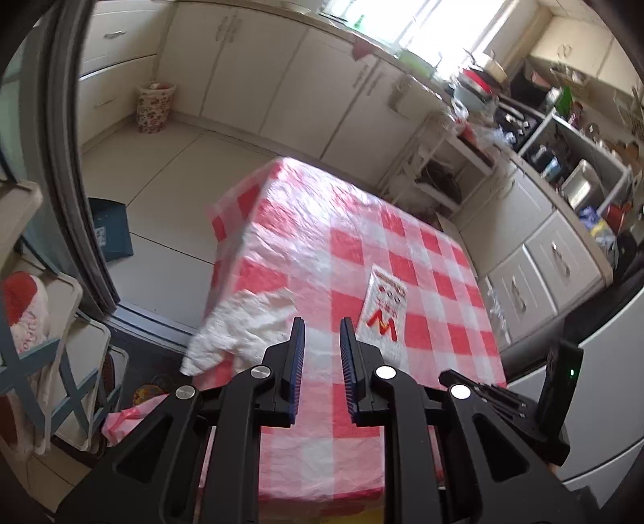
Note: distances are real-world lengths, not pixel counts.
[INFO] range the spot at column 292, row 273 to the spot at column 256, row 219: 86 millimeters.
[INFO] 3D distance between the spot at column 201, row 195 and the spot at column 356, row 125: 825 millimeters.
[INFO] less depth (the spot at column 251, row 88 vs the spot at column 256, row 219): The spot at column 256, row 219.
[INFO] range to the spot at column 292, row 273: 278 millimeters.
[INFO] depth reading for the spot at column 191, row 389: 66 millimeters.
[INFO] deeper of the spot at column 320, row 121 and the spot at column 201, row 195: The spot at column 320, row 121.
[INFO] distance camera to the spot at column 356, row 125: 1119 millimeters.
